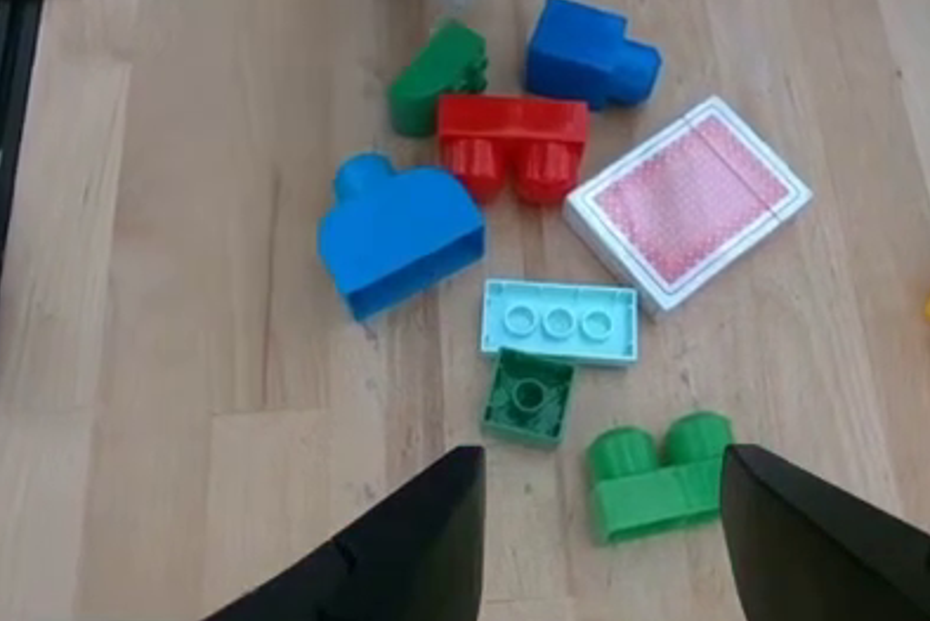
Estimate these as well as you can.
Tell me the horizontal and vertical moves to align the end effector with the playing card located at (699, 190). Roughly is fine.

Along its own axes, the gripper should go toward the playing card located at (699, 190) by 64mm to the right and 2mm up.

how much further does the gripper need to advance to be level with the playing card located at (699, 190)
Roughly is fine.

The fingertips would come level with the playing card located at (699, 190) after a forward move of 240mm.

